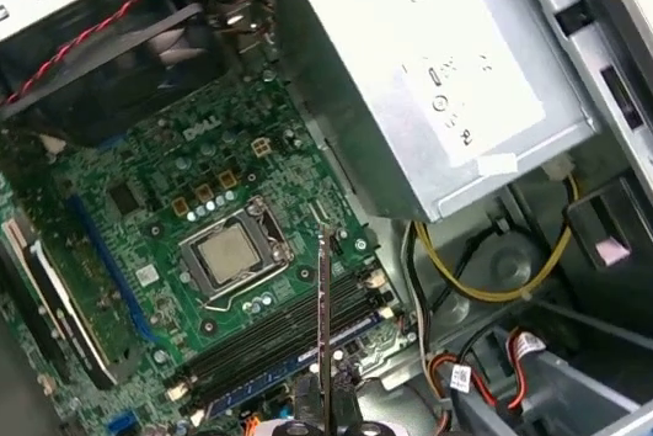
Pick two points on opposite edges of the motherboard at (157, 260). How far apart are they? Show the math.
Physical size ≈ 24.3 cm
Opposite edges: (13, 332), (332, 175)
Size in the image = √((332 - 13)² + (332 - 175)²) = 356 px
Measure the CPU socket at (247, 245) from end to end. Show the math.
Physical size ≈ 6.8 cm
Opposite edges: (191, 277), (279, 227)
Size in the image = √((279 - 191)² + (277 - 227)²) = 101 px
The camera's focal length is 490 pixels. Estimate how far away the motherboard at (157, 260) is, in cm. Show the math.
Distance from the camera = focal length × physical size / size in the image = 490 × 24.3 / 356 = 33.4 cm
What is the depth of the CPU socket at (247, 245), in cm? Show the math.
Distance from the camera = focal length × physical size / size in the image = 490 × 6.8 / 101 = 33.0 cm
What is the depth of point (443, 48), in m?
0.194
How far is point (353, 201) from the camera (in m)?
0.344
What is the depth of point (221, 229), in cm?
32.7
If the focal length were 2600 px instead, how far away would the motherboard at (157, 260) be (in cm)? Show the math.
Distance from the camera = focal length × physical size / size in the image = 2600 × 24.3 / 356 = 177.5 cm
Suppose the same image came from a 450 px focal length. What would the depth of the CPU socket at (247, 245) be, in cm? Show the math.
Distance from the camera = focal length × physical size / size in the image = 450 × 6.8 / 101 = 30.3 cm
